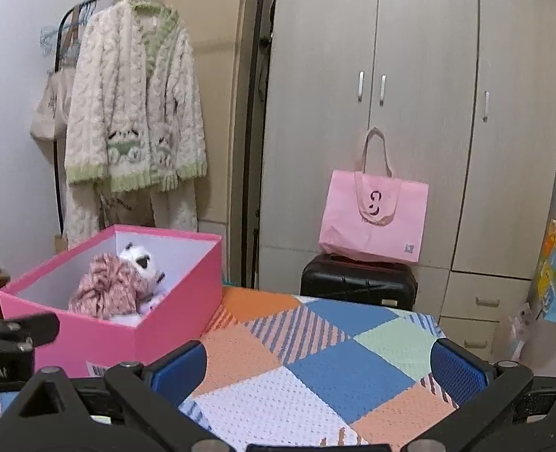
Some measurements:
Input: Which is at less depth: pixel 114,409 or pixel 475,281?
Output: pixel 114,409
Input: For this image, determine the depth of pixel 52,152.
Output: about 139.2 cm
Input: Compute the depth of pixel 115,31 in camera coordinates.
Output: about 91.8 cm
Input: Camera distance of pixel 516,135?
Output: about 100.1 cm
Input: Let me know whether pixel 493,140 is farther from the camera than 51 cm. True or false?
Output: true
